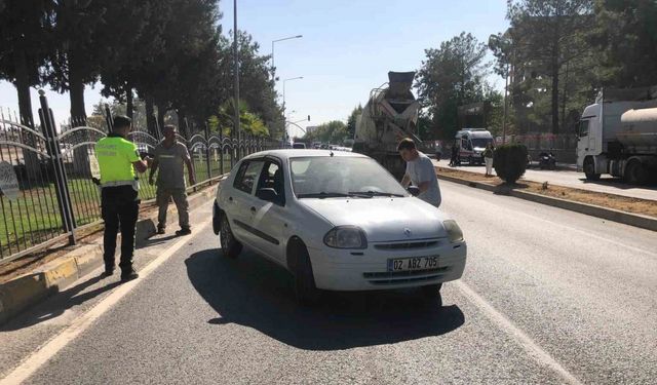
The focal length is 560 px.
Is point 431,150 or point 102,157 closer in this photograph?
point 102,157

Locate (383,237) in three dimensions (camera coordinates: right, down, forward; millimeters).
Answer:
(481, 395, 4895)

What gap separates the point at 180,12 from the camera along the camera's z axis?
33875mm

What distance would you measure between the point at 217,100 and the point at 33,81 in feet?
69.0

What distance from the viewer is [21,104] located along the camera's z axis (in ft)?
68.4

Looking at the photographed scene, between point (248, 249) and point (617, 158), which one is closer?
point (248, 249)

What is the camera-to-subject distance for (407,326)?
15.6ft

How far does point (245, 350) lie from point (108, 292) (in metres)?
2.40

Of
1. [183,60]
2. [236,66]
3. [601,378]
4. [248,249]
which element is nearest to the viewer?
[601,378]

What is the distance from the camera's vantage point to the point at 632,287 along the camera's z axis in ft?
20.0

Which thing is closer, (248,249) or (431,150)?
(248,249)

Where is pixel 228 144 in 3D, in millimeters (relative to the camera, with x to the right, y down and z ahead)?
(-4272, -2059, 23859)

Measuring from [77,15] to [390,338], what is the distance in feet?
60.5

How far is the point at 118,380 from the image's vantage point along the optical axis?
3.67m

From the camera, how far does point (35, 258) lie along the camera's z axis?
679 cm

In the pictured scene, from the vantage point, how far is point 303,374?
12.4ft

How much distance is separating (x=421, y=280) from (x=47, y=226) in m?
6.91

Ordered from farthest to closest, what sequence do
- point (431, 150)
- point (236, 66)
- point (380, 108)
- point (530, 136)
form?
1. point (431, 150)
2. point (530, 136)
3. point (236, 66)
4. point (380, 108)

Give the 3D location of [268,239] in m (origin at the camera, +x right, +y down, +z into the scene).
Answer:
(-0.64, 0.51, 5.99)

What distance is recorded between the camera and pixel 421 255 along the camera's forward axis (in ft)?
16.3

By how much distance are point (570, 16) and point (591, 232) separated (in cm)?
4276

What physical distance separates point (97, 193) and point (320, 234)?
7.01 meters

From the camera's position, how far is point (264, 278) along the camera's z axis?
6.41m
